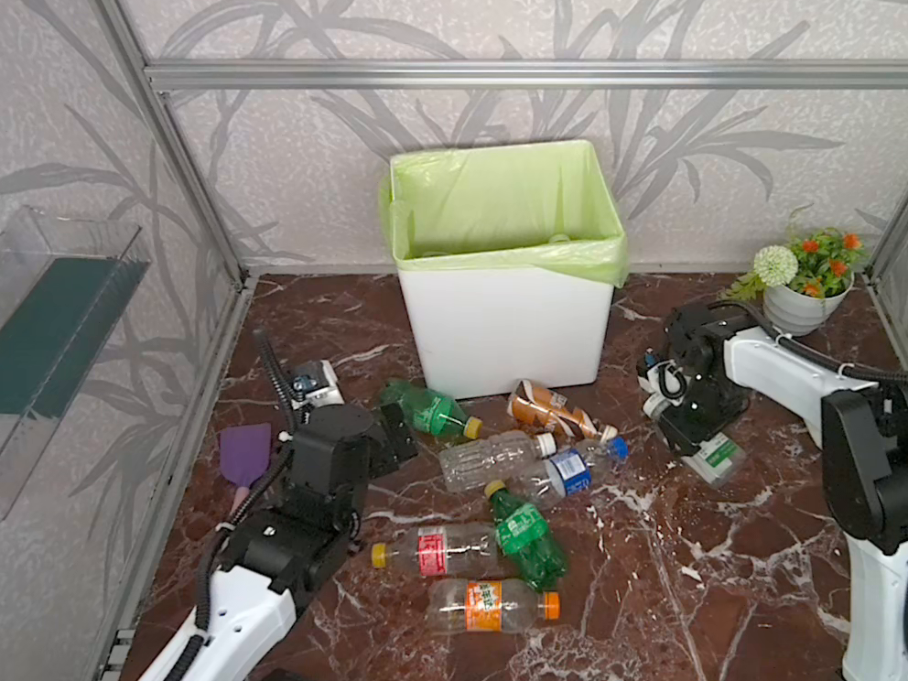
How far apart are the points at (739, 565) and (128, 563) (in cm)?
84.3
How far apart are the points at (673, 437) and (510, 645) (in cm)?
34.1
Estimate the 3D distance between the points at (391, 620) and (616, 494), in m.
0.34
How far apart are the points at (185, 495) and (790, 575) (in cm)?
84.1
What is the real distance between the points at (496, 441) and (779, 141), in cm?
65.9
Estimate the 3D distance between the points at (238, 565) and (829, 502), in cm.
50.8
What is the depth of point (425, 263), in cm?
81.6
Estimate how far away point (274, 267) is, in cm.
127.8
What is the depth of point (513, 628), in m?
0.84
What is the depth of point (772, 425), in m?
1.03
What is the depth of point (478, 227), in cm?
105.8
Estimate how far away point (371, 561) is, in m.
0.86
